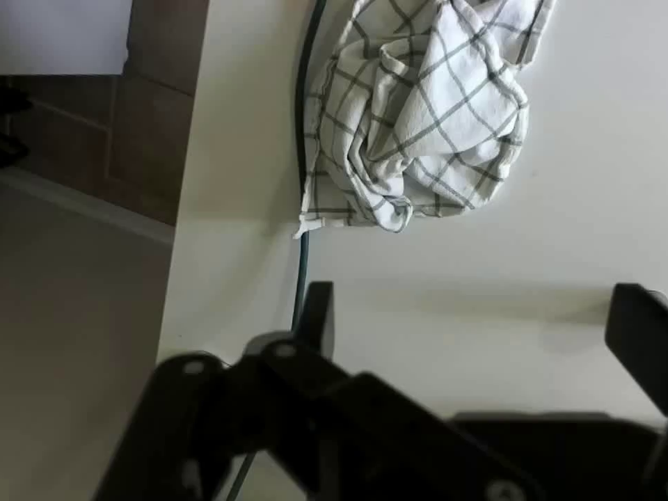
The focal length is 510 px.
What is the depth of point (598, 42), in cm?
43.2
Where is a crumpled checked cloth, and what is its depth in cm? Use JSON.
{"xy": [427, 117], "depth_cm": 41.3}
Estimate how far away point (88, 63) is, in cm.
115.4
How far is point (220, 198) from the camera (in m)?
0.56
